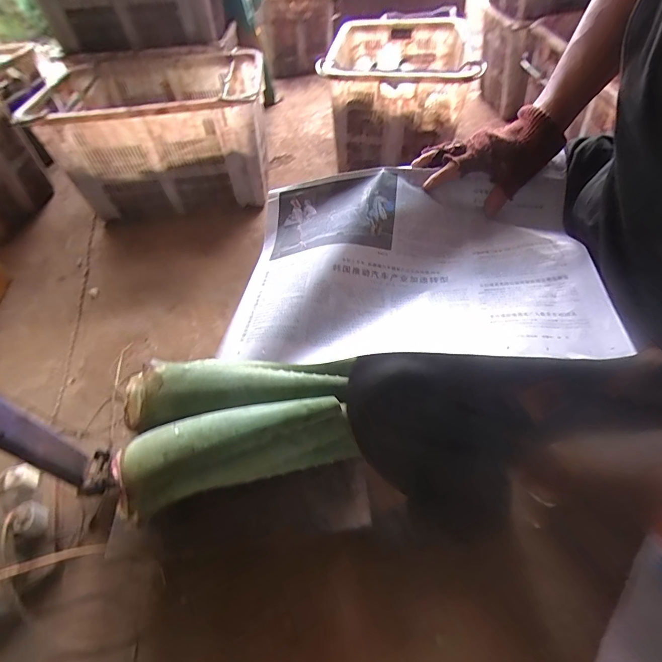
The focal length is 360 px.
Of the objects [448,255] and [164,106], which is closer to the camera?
[448,255]

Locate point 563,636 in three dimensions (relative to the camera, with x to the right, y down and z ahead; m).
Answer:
(0.343, 0.450, 0.530)

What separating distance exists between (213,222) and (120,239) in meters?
0.335

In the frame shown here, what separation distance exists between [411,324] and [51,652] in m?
0.715

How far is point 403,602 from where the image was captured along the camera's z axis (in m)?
0.577

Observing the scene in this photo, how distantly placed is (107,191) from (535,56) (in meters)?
1.637

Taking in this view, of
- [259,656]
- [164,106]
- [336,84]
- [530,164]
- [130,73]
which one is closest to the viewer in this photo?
[530,164]

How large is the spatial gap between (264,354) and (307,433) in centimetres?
24.7

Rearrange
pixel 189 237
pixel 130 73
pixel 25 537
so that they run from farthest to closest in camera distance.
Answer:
pixel 130 73 → pixel 189 237 → pixel 25 537

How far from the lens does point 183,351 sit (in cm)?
89.8

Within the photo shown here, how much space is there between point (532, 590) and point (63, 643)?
0.725 m

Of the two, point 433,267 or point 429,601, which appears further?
point 429,601

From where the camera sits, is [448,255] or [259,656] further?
[259,656]

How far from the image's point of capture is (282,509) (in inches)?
22.36

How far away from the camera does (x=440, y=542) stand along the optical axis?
62.7 centimetres

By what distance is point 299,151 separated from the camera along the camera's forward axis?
5.422 ft

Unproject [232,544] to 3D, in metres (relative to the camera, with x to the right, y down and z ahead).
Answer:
(-0.158, 0.341, 0.573)

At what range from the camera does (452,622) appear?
55.6 centimetres

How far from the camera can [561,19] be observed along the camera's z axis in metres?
1.302

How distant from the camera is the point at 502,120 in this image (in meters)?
1.721

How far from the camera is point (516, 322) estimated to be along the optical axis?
1.114 ft

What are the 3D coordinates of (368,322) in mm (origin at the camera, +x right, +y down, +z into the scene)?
(41, -9, 388)

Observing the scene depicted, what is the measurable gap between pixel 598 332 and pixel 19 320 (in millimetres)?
1361
